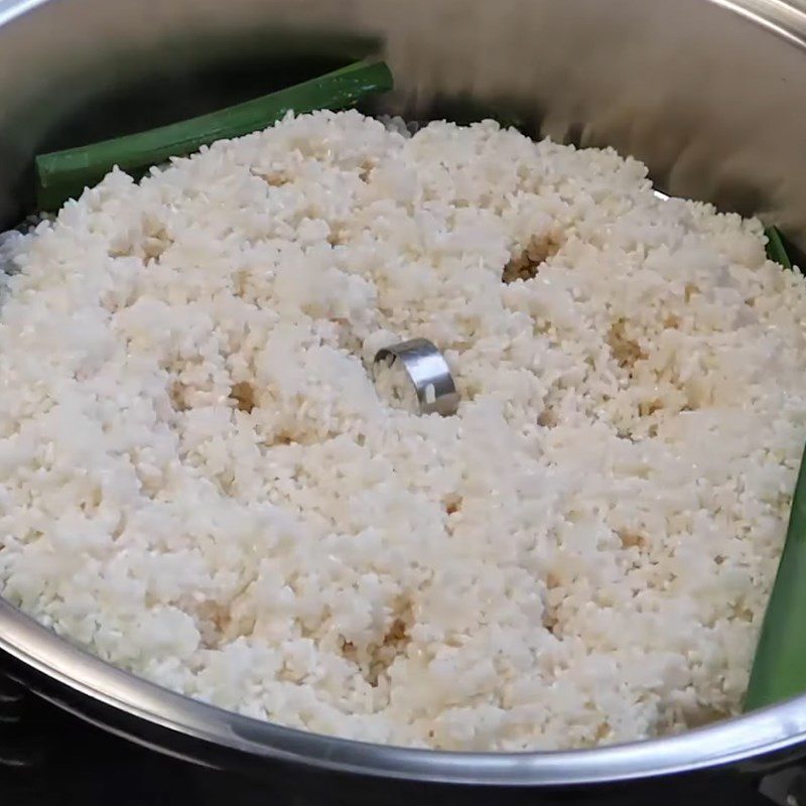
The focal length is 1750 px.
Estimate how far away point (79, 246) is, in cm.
57.1
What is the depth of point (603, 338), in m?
0.580
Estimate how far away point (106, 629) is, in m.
0.477
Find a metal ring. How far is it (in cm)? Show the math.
Location: (424, 375)
Edge pixels: (397, 345), (455, 412)
Size in pixels = sqrt((455 - 397)**2 + (412 - 345)**2) = 89 px
Physical size ~ 2.8 cm
Depth = focal length * physical size / size in pixels = 1750 * 2.8 / 89 = 55.1 cm
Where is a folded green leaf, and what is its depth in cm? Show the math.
Location: (199, 132)
Edge pixels: (39, 183), (390, 72)
Size in pixels = sqrt((390 - 39)**2 + (183 - 72)**2) = 368 px
Physical size ~ 12.8 cm
Depth = focal length * physical size / size in pixels = 1750 * 12.8 / 368 = 60.9 cm
